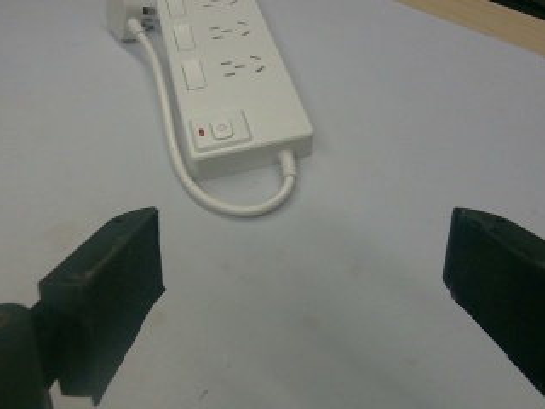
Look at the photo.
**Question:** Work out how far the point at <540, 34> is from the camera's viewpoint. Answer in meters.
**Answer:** 0.344 meters

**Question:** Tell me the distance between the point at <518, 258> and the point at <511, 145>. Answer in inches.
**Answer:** 9.7 inches

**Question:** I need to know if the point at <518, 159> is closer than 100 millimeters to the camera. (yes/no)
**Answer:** No

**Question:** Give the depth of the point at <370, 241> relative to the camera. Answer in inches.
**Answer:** 9.4 inches

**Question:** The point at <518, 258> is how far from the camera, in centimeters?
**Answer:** 7.4 centimeters

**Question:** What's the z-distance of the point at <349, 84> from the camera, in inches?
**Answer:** 12.1 inches

